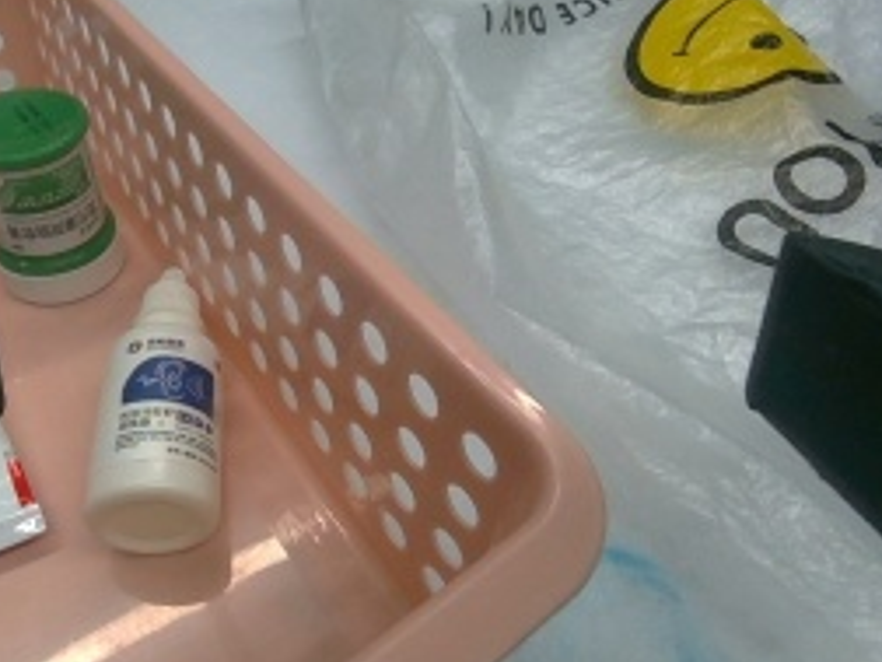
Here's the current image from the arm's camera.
Prompt: the bottle broader than 0.7 inches
(yes/no)
Response: Yes

Prompt: Compute the depth of the jar in camera coordinates. [inches] Tell me briefly.
Response: Roughly 8.4 inches.

Prompt: Depth estimate for the bottle, please. [inches] Tell me briefly.
Response: The camera is 6.9 inches from the bottle.

